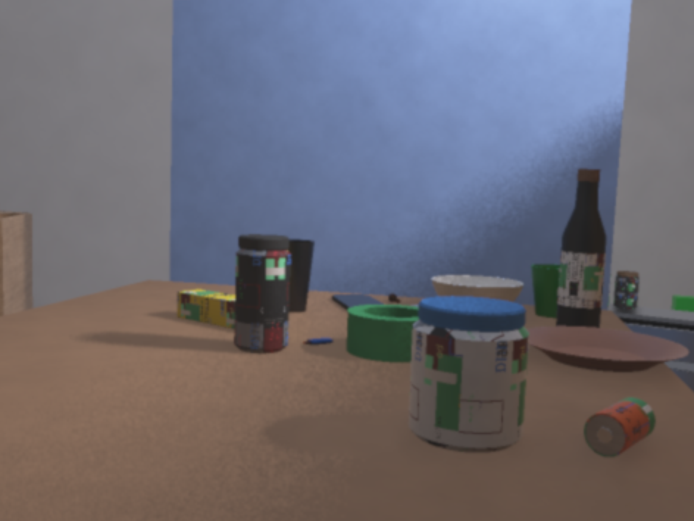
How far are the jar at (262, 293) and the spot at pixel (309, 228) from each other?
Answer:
0.659 m
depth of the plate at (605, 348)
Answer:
0.912 m
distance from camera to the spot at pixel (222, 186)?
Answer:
1.497 m
